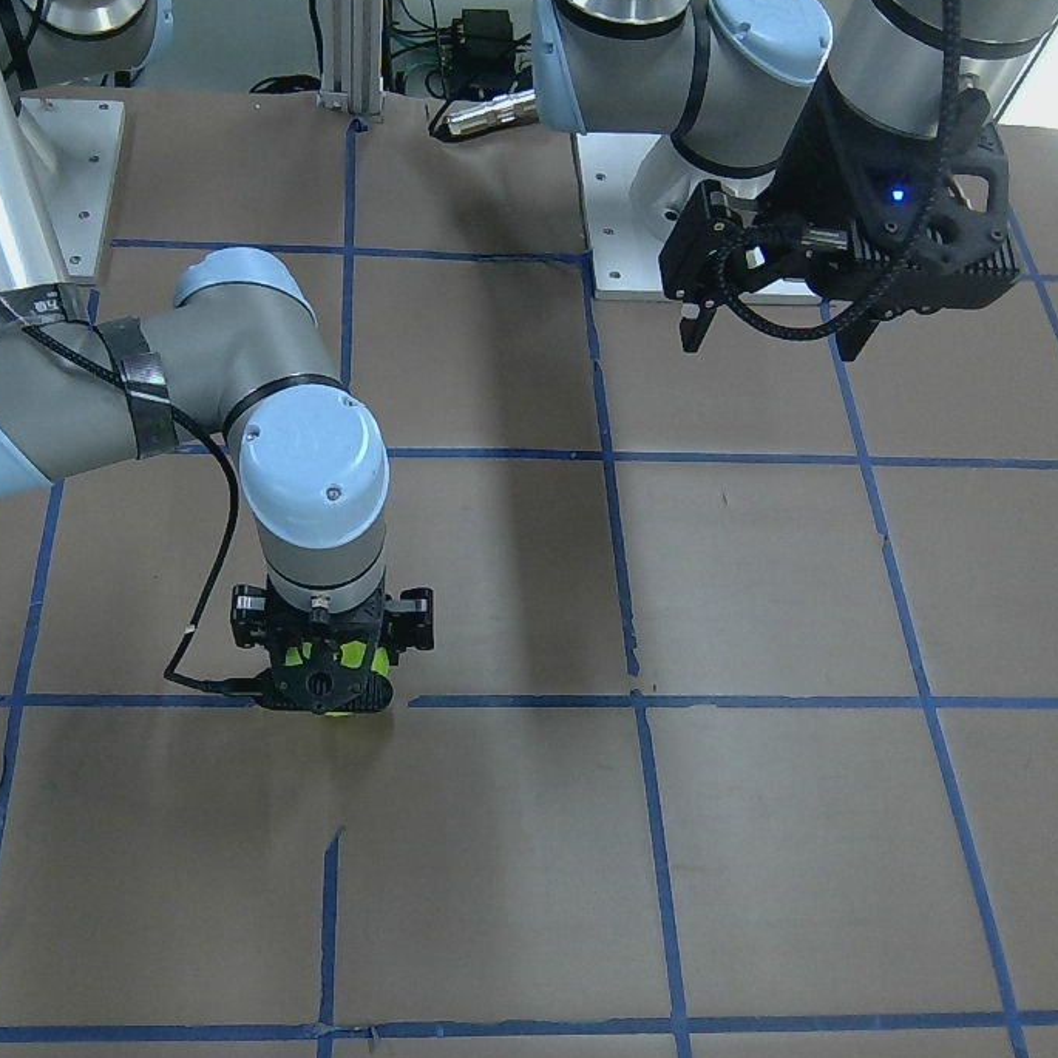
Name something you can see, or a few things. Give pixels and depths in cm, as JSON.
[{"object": "aluminium frame post", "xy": [354, 6], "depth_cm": 108.7}, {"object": "black power adapter", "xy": [487, 33], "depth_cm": 221.8}]
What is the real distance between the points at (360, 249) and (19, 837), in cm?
64.1
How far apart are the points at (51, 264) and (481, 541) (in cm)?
45.3
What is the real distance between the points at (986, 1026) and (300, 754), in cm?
52.5
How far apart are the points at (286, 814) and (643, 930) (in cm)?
27.4
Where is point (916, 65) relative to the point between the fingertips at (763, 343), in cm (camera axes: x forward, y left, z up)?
-19.3, 0.0, 7.5
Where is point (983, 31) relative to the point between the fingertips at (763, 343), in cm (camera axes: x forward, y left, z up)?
-21.2, -1.7, 7.9
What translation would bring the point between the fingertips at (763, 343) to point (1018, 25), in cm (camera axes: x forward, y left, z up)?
-21.4, -2.9, 8.0
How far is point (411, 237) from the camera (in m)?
1.102
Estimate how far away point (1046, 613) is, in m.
0.921
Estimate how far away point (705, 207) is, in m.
0.530
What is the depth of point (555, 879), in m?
0.794
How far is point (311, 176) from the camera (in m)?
1.146
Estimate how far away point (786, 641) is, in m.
0.899
